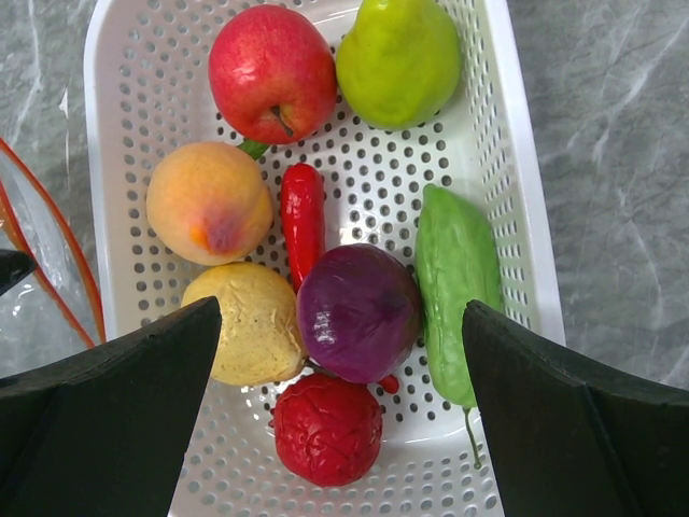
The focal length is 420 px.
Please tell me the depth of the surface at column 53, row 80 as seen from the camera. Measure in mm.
The distance between the lens and the surface at column 53, row 80 is 379 millimetres.

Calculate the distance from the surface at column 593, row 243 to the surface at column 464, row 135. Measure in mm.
The direct distance between the surface at column 593, row 243 and the surface at column 464, row 135 works out to 103 millimetres.

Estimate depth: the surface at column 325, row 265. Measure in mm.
From the lens, the surface at column 325, row 265 is about 234 millimetres away.

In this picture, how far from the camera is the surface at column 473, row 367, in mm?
The range from the camera to the surface at column 473, row 367 is 135 millimetres.

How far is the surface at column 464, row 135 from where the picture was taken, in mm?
The estimated depth of the surface at column 464, row 135 from the camera is 267 millimetres.

